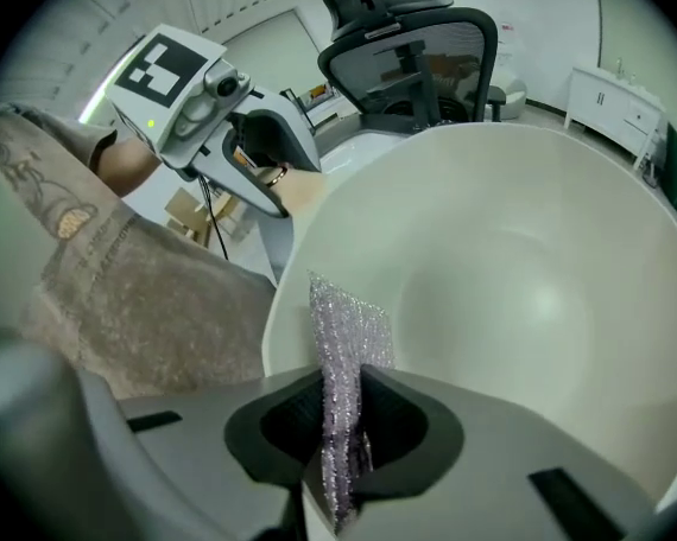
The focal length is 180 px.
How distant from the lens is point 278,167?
0.584 feet

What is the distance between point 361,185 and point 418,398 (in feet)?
0.489

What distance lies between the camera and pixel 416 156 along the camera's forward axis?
0.135 m

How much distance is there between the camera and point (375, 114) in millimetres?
480

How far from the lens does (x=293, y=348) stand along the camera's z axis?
10.8 cm

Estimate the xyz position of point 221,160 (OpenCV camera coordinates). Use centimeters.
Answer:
(-10.5, -9.8, 13.2)

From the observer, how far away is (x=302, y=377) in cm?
8.1

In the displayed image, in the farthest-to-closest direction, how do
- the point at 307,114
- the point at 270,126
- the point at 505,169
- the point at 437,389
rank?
the point at 307,114, the point at 270,126, the point at 505,169, the point at 437,389

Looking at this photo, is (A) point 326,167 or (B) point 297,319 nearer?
(B) point 297,319

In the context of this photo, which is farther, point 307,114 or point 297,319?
point 307,114

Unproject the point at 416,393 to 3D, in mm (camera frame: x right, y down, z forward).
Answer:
(32, 52, 62)

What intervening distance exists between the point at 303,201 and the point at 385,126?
0.445 meters

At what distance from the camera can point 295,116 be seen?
14.5 cm

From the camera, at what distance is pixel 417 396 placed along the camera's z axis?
0.196 feet

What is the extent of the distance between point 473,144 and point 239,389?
241mm

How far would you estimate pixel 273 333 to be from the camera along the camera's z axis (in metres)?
0.104

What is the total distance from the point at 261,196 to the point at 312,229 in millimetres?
63

